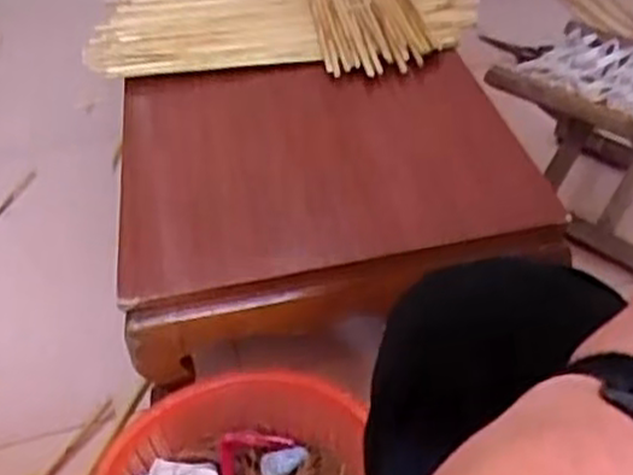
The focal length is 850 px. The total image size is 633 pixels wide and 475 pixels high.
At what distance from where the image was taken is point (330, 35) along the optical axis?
1.204 m

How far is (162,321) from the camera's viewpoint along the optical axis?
0.824 m

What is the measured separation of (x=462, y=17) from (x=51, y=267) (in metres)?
0.693

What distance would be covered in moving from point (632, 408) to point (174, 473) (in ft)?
2.002

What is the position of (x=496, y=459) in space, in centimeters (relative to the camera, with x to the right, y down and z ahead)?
(4.9, 6.0, 23.0)

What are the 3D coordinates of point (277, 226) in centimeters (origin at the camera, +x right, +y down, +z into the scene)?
(-4.8, -1.5, 107.7)

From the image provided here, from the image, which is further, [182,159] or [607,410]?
[182,159]

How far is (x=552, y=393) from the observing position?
27.3 centimetres

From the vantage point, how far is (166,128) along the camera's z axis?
112.2cm

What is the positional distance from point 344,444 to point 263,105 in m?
0.483

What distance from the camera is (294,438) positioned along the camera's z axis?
84.0 centimetres

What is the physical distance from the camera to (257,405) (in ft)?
2.752

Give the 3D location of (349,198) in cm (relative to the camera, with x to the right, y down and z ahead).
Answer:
(4.1, -4.9, 106.0)

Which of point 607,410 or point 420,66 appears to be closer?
point 607,410

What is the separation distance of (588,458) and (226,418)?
24.99 inches

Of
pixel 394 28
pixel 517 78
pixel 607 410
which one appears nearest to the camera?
pixel 607 410

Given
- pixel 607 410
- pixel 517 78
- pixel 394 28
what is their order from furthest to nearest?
pixel 394 28 → pixel 517 78 → pixel 607 410

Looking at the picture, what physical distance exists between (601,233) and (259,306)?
469 millimetres

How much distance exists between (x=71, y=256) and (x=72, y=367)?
0.169m

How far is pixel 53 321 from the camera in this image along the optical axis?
1.185 m

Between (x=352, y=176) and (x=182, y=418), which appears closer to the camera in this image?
(x=182, y=418)

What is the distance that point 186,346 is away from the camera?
84.8 cm

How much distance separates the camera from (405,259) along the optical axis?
2.627ft
